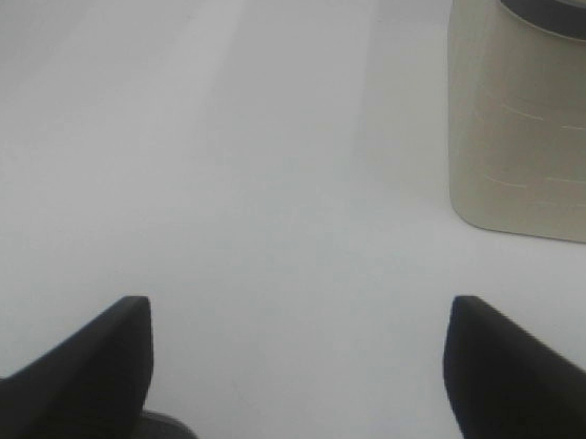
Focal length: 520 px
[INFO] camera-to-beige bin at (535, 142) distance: 34 centimetres
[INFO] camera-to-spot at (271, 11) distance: 62 centimetres
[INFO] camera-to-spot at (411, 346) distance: 37 centimetres
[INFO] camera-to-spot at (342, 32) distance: 59 centimetres
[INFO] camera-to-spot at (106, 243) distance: 42 centimetres
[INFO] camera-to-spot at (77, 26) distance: 60 centimetres
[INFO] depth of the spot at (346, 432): 33 centimetres
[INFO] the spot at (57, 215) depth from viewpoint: 44 centimetres
